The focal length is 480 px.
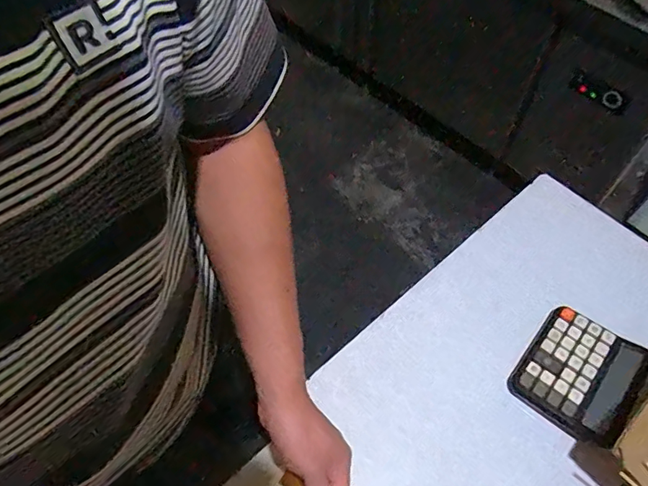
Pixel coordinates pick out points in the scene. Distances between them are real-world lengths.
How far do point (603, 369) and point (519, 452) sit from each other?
14.6 cm

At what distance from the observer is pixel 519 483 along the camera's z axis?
1.766ft

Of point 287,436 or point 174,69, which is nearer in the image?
point 174,69

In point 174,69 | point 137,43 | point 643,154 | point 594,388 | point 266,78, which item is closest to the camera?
point 137,43

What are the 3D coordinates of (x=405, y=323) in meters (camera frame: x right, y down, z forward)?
(0.113, 0.111, 0.650)

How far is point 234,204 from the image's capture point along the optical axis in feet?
1.411

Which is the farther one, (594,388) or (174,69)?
(594,388)

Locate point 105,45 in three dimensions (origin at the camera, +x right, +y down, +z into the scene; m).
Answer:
(-0.104, -0.095, 0.239)

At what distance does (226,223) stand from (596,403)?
1.544ft

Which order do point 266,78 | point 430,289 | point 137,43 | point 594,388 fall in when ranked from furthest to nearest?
point 430,289 > point 594,388 > point 266,78 > point 137,43

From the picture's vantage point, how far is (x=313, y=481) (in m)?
0.445

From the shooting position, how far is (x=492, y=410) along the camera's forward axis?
23.07 inches

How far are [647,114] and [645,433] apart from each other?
85.1cm

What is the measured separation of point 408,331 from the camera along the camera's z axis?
644mm

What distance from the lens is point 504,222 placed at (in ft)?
2.373

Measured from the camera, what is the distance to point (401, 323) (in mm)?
650

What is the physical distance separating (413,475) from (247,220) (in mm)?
360

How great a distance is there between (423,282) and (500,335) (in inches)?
5.07

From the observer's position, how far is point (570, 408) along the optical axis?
550 mm

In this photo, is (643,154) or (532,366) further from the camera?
(643,154)

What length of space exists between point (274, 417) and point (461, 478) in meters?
0.258

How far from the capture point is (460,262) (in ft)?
2.329

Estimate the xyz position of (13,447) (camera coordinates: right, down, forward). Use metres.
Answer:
(-0.182, 0.121, 0.298)
